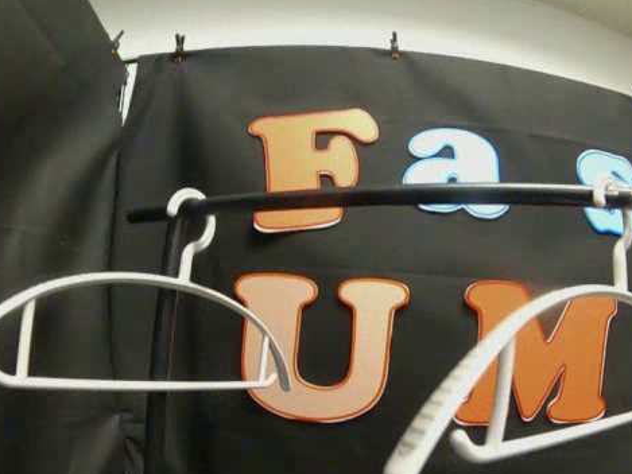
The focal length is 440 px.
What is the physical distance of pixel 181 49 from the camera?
3.668 ft

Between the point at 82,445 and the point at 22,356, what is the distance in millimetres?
648

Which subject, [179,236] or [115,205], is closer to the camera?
[179,236]

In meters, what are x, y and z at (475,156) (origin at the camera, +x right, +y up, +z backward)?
(0.367, 0.218, -0.936)

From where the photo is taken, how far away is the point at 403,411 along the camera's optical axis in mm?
787

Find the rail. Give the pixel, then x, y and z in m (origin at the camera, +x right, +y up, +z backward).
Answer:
(479,194), at (0.123, 0.040, -0.310)

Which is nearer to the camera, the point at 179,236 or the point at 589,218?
the point at 179,236

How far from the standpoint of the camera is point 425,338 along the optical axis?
2.665ft

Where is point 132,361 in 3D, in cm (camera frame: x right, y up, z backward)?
(-39.0, -29.6, -82.1)

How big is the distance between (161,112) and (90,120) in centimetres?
22.9

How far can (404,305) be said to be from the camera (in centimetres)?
83.4

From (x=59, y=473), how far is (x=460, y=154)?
1129 millimetres

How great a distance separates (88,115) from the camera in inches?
32.51

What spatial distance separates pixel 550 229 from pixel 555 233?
1.5 centimetres

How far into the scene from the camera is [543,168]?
2.959 ft

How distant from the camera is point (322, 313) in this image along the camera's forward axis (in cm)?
84.5

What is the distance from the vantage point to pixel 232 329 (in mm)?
855

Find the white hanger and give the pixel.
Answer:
(546, 380)

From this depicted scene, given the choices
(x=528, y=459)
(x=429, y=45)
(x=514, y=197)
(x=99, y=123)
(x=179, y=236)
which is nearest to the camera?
(x=514, y=197)
